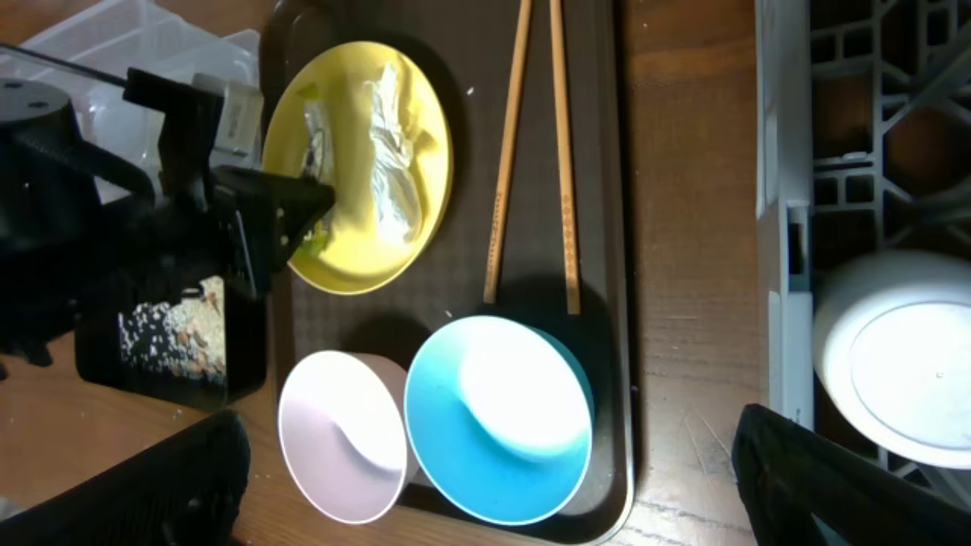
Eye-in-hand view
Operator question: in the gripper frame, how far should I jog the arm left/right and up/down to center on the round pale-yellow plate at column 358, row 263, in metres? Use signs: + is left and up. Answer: [0.097, -0.082]
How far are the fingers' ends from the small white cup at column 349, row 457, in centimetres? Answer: 32.9
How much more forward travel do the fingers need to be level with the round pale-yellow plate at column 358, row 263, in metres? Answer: 0.278
